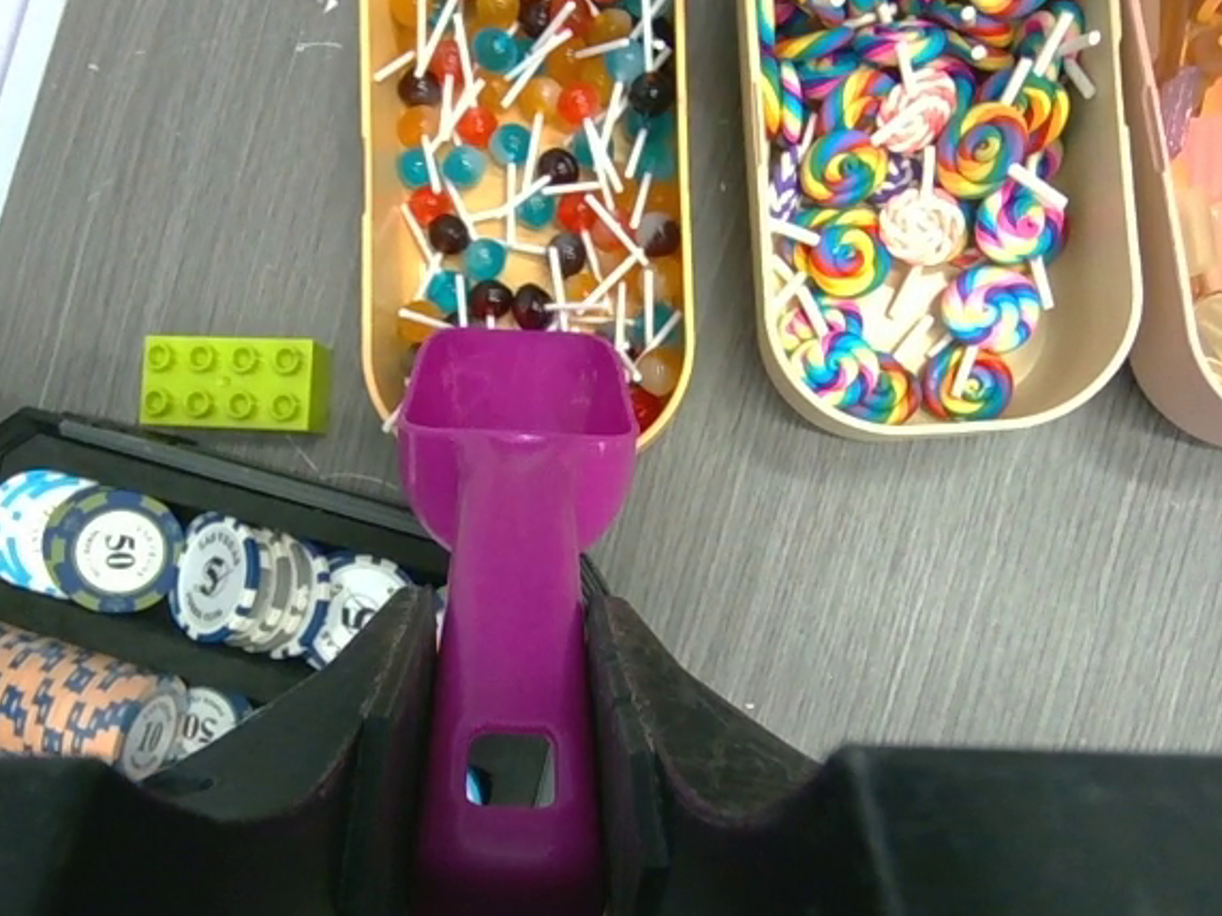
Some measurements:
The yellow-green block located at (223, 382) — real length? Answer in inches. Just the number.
2.6
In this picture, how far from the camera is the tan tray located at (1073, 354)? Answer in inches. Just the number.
10.9
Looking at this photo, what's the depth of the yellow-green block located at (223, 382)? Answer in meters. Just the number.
0.321
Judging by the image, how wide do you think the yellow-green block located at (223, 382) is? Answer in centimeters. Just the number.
3.1
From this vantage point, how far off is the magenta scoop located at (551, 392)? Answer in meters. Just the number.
0.259
